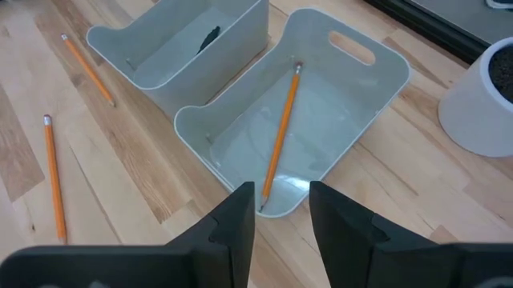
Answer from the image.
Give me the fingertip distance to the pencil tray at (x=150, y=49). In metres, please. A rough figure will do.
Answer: 0.35 meters
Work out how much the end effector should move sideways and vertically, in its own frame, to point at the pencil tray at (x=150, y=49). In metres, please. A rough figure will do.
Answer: Left 0.16 meters and up 0.06 meters
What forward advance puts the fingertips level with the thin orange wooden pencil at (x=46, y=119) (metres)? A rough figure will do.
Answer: 0.25 meters
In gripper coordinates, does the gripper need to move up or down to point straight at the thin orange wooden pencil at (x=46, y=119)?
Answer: Down
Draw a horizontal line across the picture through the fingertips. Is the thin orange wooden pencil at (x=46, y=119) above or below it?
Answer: Above
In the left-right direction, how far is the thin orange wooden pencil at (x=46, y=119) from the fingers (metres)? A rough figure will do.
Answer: Left 0.30 meters
